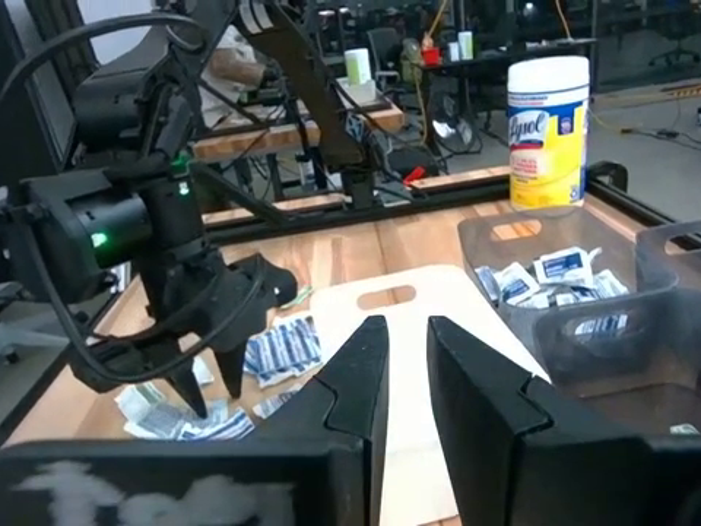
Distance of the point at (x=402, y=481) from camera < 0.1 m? no
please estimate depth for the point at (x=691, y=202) 2682 mm
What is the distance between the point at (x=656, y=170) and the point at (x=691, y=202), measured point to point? 641 mm
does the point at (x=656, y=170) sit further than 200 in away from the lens no
